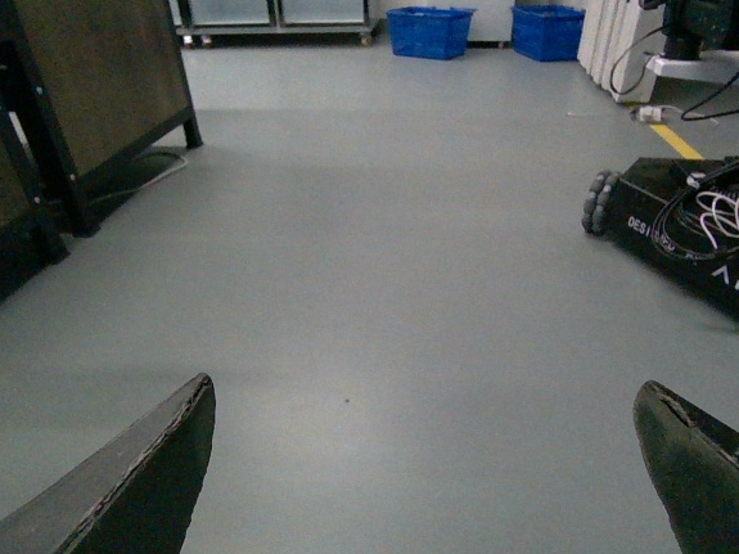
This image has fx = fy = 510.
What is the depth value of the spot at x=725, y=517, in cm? Looks like 7.5 cm.
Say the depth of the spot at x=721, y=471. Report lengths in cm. Maybe 7.5 cm.
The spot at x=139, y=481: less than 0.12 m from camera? yes
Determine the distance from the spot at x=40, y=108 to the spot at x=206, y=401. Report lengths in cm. 133.8 cm
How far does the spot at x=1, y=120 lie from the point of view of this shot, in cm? I'd estimate 104.6 cm.
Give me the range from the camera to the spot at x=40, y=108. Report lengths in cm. Roughly 115.8 cm.
